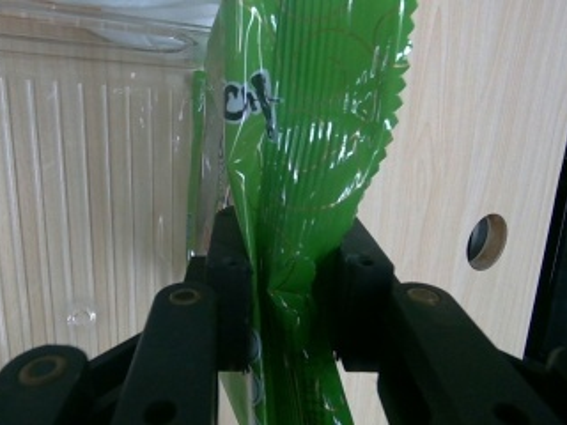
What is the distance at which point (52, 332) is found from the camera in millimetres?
183

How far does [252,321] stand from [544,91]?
347 mm

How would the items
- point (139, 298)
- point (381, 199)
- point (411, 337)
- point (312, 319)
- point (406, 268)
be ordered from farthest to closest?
point (406, 268) > point (381, 199) > point (139, 298) > point (312, 319) > point (411, 337)

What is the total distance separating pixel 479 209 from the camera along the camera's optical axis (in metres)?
0.32

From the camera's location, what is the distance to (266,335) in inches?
3.36

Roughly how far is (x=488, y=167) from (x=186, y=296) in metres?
0.30

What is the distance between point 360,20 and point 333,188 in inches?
1.24

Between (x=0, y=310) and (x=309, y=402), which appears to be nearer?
(x=309, y=402)

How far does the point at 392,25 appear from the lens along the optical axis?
71mm

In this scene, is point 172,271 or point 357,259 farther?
point 172,271

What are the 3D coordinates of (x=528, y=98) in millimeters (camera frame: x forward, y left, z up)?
(318, -191, 90)

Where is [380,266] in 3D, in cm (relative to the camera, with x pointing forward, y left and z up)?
(7.8, -1.9, -1.1)

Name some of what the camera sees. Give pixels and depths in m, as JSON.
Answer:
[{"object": "green packet", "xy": [309, 133], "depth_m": 0.076}]

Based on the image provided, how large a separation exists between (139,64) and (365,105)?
14.2 centimetres

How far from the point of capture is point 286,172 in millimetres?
78

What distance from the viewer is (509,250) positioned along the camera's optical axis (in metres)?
0.35

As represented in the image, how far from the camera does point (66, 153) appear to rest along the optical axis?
6.71 inches

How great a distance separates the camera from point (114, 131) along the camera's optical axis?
0.585 feet
